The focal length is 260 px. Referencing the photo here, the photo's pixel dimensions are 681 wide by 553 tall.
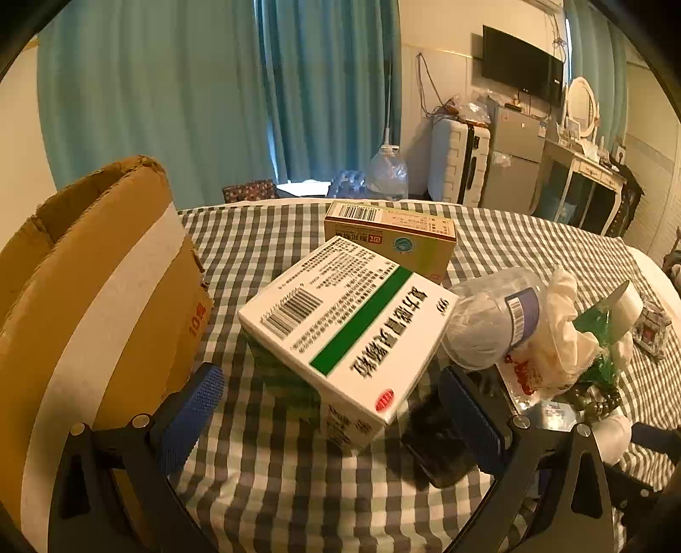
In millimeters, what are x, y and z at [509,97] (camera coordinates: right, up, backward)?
(1158, 1255, -1055)

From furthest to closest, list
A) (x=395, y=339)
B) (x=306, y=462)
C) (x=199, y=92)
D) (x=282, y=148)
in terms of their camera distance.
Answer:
(x=282, y=148)
(x=199, y=92)
(x=306, y=462)
(x=395, y=339)

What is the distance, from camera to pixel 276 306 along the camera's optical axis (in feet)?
0.355

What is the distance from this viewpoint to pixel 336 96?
1350mm

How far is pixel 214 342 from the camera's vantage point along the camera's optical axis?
19.0 cm

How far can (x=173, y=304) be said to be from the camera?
14.6cm

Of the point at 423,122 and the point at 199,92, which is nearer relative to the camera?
the point at 199,92

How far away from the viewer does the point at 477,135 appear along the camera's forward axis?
1.048m

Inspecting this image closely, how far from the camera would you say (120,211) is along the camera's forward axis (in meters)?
0.090

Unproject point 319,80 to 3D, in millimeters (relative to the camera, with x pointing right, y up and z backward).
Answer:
(-81, 1336, -1280)

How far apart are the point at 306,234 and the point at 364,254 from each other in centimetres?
15.6

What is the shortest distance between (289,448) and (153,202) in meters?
0.163

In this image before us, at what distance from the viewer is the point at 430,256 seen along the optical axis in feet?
0.609

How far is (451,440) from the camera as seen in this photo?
0.398ft

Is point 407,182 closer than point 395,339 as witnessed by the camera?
No

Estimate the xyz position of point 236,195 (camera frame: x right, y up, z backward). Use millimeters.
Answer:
(-499, 494, -1245)

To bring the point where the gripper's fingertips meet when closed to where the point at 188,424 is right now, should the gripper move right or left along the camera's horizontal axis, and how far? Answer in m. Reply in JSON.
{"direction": "left", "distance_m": 0.048}

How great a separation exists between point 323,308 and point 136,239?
102 millimetres

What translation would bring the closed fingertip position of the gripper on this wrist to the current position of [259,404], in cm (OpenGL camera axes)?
(-4.7, -4.0, -2.5)

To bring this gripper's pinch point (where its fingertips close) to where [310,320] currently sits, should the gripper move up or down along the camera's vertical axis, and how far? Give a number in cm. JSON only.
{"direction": "up", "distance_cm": 2.3}

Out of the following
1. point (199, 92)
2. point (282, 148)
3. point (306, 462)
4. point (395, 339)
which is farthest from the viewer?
point (282, 148)

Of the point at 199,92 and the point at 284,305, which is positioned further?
the point at 199,92

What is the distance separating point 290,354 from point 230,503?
11.1 centimetres

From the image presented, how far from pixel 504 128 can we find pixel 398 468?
1.586 metres

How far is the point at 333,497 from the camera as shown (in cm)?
11.3

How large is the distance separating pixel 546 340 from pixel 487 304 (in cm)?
6.0

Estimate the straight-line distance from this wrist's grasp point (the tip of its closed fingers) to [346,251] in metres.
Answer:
0.056
